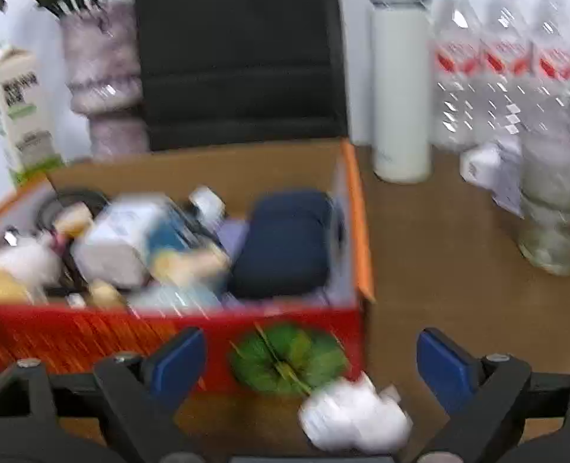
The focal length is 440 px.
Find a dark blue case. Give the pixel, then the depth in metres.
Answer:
(282, 242), 0.307 metres

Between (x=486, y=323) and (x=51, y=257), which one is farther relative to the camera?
(x=51, y=257)

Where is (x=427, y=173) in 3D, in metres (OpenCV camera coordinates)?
(0.157, -0.064, 0.469)

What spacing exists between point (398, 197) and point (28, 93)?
0.488 meters

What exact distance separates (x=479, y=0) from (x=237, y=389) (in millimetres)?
518

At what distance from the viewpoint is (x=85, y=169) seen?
16.48 inches

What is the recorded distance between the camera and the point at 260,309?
7.61 inches

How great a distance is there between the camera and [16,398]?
0.247 feet

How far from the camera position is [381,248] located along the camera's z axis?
356mm

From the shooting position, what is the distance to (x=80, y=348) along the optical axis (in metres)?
0.218

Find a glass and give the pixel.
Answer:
(558, 206)

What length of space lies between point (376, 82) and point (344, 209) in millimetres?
195

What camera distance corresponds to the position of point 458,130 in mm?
523

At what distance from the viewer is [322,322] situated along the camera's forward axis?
0.628 feet

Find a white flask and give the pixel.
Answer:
(401,76)

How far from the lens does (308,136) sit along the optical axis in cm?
50.1

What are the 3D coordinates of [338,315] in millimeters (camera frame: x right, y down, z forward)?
(23, 37, 189)

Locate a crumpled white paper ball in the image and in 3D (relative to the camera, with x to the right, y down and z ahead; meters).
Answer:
(353,414), at (0.030, 0.082, 0.185)

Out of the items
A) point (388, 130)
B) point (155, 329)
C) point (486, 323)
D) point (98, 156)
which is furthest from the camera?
point (98, 156)

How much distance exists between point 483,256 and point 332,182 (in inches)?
5.88

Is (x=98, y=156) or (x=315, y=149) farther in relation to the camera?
(x=98, y=156)
